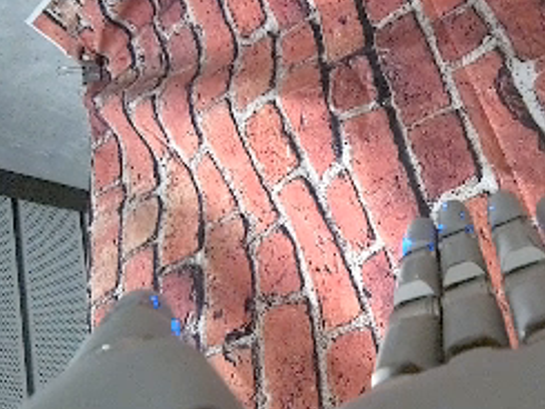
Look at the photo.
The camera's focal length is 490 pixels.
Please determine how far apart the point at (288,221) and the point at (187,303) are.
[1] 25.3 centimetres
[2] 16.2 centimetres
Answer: [2]
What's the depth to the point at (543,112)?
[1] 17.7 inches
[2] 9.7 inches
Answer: [1]
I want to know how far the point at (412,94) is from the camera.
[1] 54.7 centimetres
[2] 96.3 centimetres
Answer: [1]
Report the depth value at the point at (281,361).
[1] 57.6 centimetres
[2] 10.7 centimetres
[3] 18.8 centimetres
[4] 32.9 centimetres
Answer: [1]
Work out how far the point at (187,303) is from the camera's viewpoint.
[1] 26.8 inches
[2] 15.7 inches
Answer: [1]
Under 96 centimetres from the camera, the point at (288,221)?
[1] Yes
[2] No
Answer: [1]
